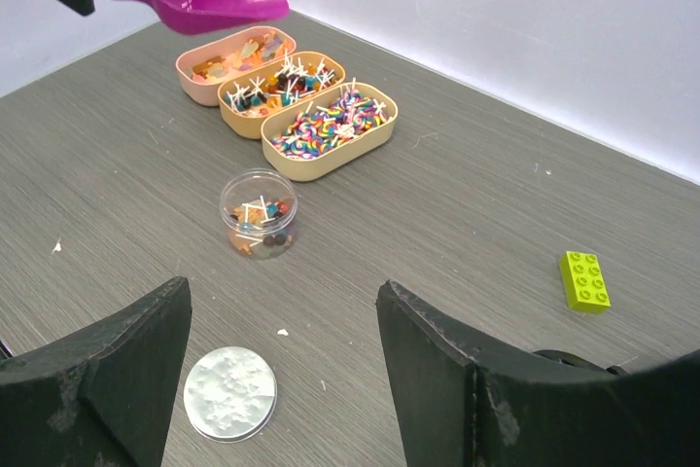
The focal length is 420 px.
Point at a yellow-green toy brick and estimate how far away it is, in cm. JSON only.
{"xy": [583, 280], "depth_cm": 43.7}
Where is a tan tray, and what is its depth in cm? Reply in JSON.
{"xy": [332, 123], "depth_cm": 56.7}
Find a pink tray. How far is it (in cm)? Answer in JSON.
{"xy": [233, 53], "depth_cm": 69.1}
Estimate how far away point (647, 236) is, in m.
0.50
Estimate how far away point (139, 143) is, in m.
0.59
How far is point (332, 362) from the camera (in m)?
0.41
